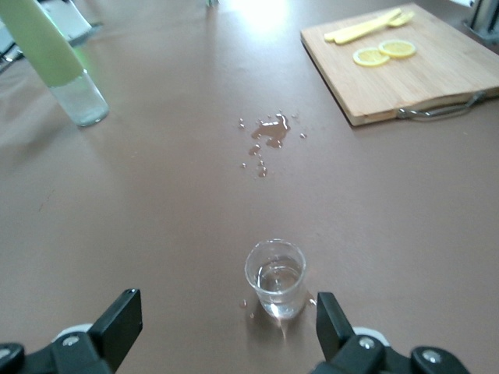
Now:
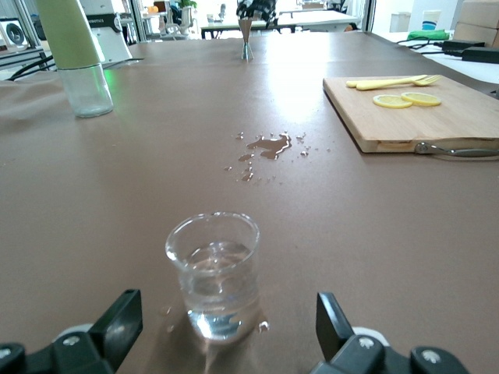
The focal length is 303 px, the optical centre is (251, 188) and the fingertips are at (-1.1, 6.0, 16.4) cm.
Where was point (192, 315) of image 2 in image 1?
[265, 305]
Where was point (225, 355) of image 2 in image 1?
[292, 326]
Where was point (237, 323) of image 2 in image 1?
[294, 306]
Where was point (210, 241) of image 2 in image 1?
[268, 257]
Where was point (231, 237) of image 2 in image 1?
[281, 253]
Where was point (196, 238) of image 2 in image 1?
[259, 259]
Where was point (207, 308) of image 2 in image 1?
[276, 301]
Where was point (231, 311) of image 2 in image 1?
[288, 300]
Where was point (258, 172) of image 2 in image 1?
[270, 165]
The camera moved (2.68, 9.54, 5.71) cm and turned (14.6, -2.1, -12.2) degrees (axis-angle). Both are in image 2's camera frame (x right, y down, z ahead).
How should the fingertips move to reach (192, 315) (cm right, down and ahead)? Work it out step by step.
Same point in image 1: (265, 305)
Lens distortion: small
Corrected for the turn = (265, 305) rotated by (-14.6, 2.1, 12.2) degrees = (241, 407)
Shift in y = 407 - 315 = 92 px
Pixels from centre = 407 - 188 = 219 px
Depth = (focal length * move down - pixels from centre * move ahead) / shift = (303 * 9.54 - 219 * 5.71) / 92 = (2890.62 - 1250.49) / 92 = 1640.13 / 92 = 17.8 cm
Right of the camera = (x - centre x) * depth / focal length = (192 - 251) * 17.8 / 303 = -3.5 cm
Down from the camera = (y - centre y) * depth / focal length = (315 - 188) * 17.8 / 303 = 7.5 cm
Offset = (right, down, depth) - fingertips = (-3.5, 7.5, 17.8) - (-1.1, 6.0, 16.4) = (-2.4, 1.5, 1.4) cm
Would the fingertips close on that exact spot? maybe
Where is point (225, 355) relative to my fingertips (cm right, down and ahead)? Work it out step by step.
Same point in image 1: (292, 326)
Lens distortion: small
Corrected for the turn = (292, 326) rotated by (-14.6, 2.1, 12.2) degrees = (267, 443)
Shift in y = 443 - 355 = 88 px
Pixels from centre = 443 - 188 = 255 px
Depth = (focal length * move down - pixels from centre * move ahead) / shift = (303 * 9.54 - 255 * 5.71) / 88 = (2890.62 - 1456.05) / 88 = 1434.57 / 88 = 16.3 cm
Right of the camera ~ -1.4 cm
Down from the camera ~ 9.2 cm
Offset = (right, down, depth) - fingertips = (-1.4, 9.2, 16.3) - (-1.1, 6.0, 16.4) = (-0.3, 3.2, -0.1) cm
Would the fingertips close on that exact spot? no
